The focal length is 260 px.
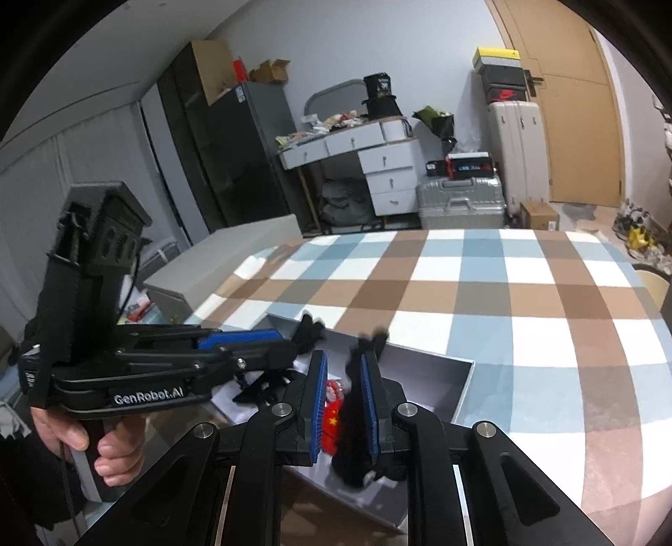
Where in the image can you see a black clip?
[357,420]

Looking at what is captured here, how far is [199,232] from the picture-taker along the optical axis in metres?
2.705

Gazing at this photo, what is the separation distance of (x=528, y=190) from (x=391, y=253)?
4.221ft

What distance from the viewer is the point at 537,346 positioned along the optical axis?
0.180 metres

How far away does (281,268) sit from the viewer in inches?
18.76

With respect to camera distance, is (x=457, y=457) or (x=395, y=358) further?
(x=395, y=358)

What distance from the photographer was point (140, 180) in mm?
2237

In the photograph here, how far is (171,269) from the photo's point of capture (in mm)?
626

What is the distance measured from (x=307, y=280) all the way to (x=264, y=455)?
0.358 m

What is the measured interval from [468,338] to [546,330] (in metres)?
0.083

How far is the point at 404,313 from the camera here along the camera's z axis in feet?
0.910

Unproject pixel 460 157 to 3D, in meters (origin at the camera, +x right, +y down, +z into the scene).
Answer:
(0.577, -0.662, 1.054)

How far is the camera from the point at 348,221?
186.8cm

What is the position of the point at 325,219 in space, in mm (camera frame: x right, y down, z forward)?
(-142, -573, 1976)

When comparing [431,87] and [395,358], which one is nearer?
[395,358]

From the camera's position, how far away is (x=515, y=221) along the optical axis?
4.060 feet

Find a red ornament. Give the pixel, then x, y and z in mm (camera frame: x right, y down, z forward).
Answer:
(332, 414), at (-7, 83, 163)

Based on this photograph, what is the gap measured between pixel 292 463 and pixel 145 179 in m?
3.605
